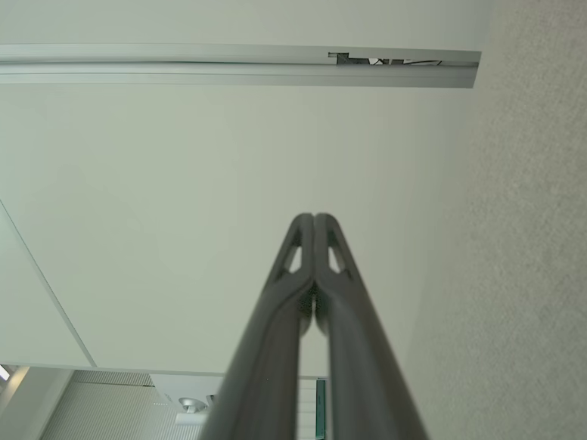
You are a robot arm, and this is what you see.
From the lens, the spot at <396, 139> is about 27 in away.
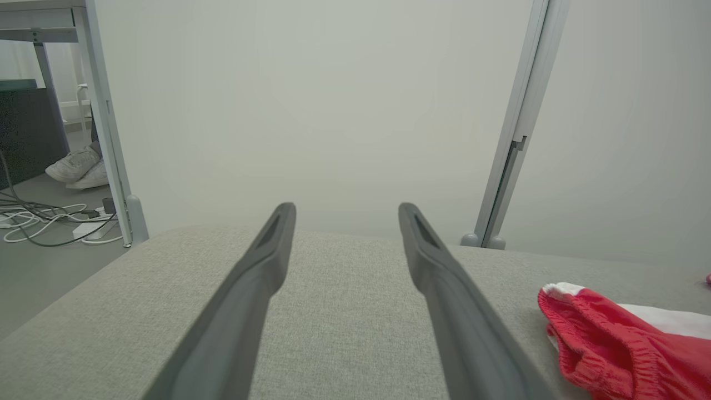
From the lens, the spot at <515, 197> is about 27 in away.
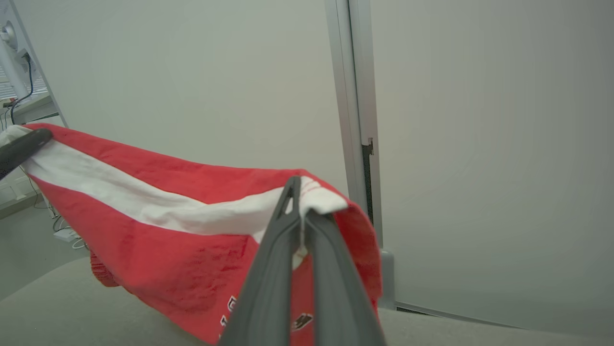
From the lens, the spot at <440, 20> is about 13 in away.
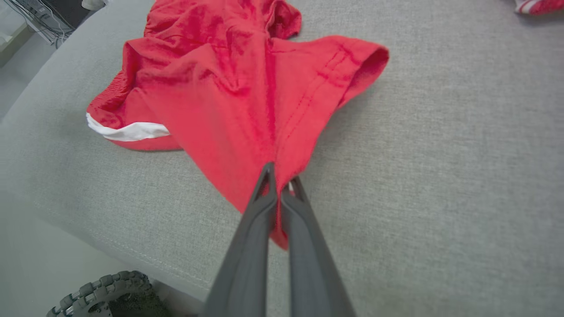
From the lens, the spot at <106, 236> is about 8 in away.
